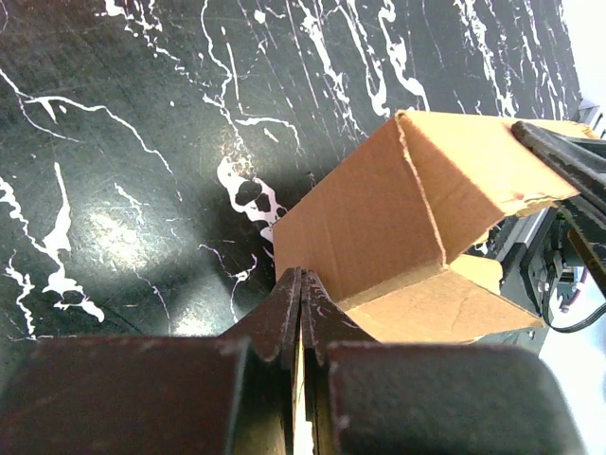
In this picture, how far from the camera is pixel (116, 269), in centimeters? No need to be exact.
15
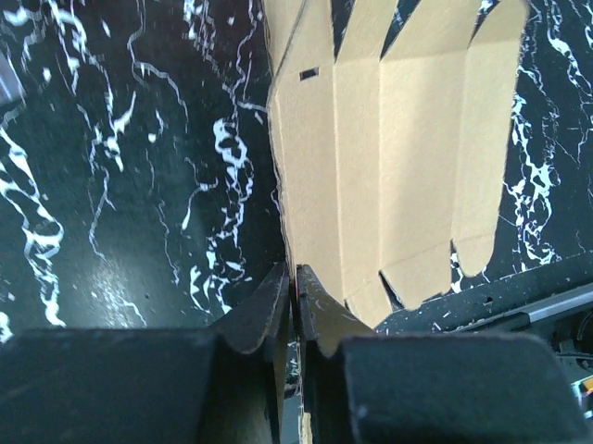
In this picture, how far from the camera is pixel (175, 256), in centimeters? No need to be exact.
29
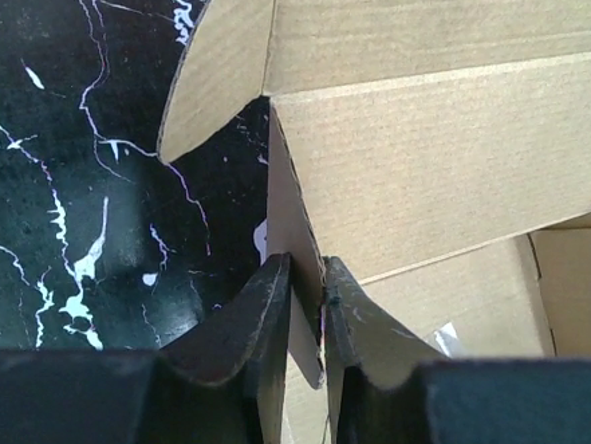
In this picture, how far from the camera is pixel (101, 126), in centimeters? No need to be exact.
22
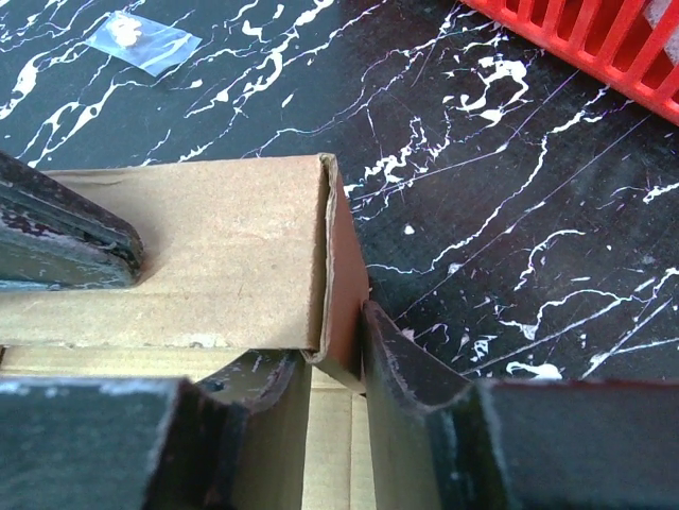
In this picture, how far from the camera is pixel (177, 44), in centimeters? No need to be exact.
25
